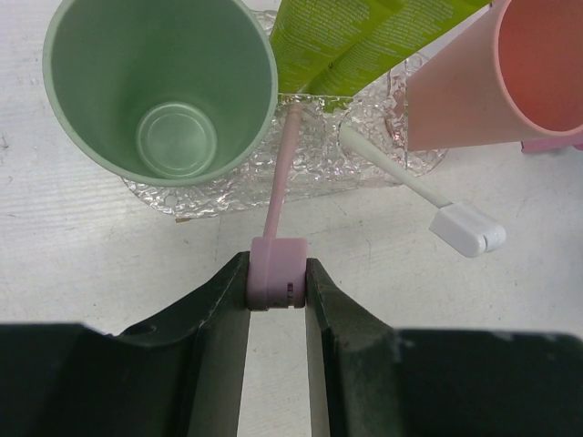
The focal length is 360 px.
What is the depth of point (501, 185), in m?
0.350
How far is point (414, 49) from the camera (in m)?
0.185
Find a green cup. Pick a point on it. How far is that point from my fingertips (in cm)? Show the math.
Where the fingertips would meet: pixel (277, 263), depth ~ 14.9 cm
Green cup: pixel (160, 86), depth ~ 23.0 cm
Ahead = object depth - fingertip depth = 23.0 - 14.9 = 8.1 cm
Right of the fingertips ~ -7.8 cm
Down from the fingertips ~ -10.5 cm
Straight-line distance = sqrt(ahead**2 + right**2 + down**2) = sqrt(8.1**2 + (-7.8)**2 + (-10.5)**2) = 15.4 cm
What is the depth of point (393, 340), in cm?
3.2
